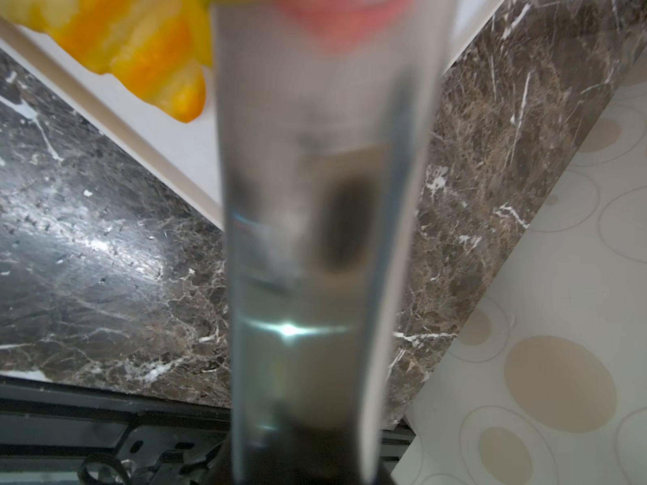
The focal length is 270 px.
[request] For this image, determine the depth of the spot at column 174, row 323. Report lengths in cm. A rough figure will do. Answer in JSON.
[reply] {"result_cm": 18}
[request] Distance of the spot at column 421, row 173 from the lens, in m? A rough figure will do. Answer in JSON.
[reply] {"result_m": 0.26}
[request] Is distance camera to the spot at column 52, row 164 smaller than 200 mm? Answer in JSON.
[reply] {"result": true}
